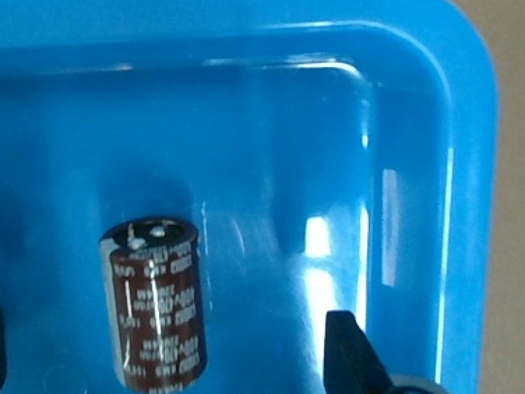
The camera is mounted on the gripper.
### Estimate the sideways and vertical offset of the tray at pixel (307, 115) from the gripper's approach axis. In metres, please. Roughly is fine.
The in-plane displacement from the gripper axis to the tray at pixel (307, 115) amounts to 0.04 meters right and 0.07 meters up.

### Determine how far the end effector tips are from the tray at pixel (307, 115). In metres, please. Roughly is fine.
Distance from the fingertips to the tray at pixel (307, 115): 0.08 meters.

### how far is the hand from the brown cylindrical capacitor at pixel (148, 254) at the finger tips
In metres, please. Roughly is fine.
The brown cylindrical capacitor at pixel (148, 254) lies roughly 0.03 meters from the fingertips.

